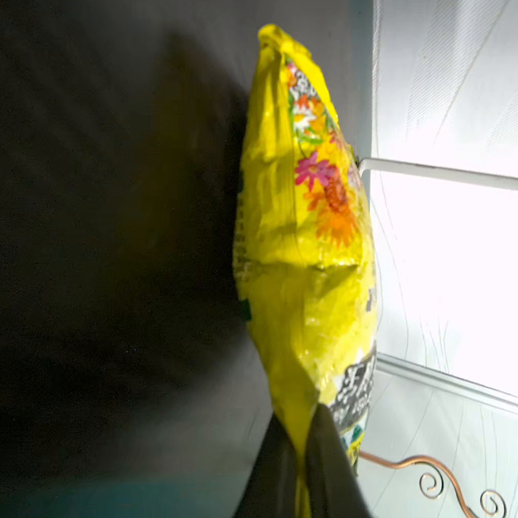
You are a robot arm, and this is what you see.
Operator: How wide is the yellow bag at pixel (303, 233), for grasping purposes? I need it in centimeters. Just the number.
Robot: 3.6
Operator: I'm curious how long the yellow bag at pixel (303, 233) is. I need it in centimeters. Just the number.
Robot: 8.9
